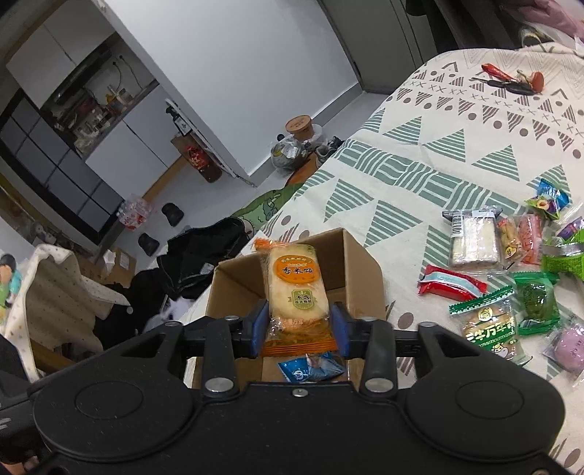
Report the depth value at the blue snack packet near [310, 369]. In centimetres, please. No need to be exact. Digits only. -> 22
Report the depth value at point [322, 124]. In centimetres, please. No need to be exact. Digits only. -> 143
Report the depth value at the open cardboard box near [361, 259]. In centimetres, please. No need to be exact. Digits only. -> 22
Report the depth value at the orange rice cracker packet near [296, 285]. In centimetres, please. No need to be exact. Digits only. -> 15
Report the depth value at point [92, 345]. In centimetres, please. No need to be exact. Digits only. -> 77
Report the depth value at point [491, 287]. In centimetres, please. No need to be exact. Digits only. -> 21
